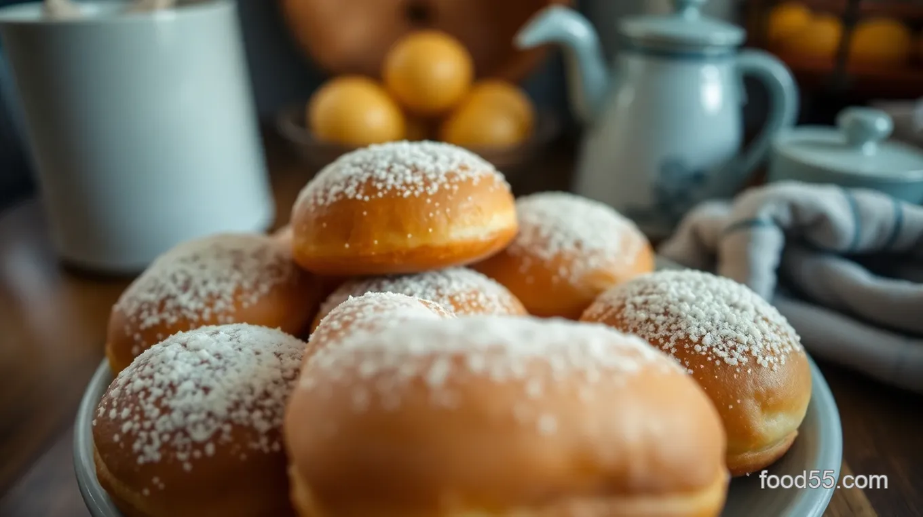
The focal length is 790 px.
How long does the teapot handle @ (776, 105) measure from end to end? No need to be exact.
3 in
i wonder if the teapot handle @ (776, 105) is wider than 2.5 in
No
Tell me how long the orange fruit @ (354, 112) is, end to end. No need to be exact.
3 in
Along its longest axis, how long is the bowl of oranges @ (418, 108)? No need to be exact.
8 in
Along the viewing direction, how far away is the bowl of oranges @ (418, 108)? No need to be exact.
23 in
